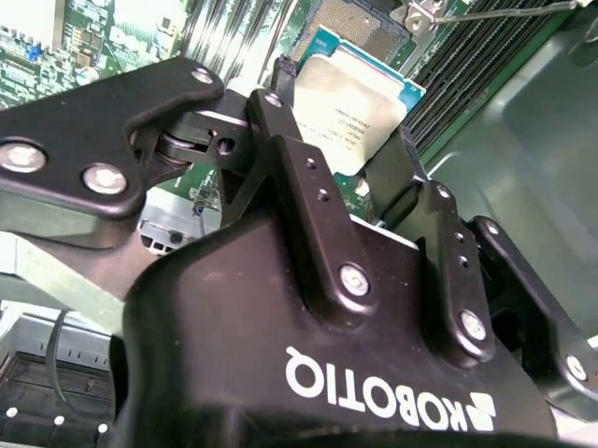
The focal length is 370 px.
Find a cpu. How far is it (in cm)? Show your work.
Pixel: (360, 89)
Edges: (297, 77), (388, 136)
Size in the image = sqrt((388 - 297)^2 + (136 - 77)^2) = 108 px
Actual size: about 4.0 cm
Depth = focal length * actual size / size in the image = 370 * 4.0 / 108 = 13.7 cm
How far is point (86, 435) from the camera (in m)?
0.27
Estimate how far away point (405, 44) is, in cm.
19.6
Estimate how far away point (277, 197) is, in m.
0.08
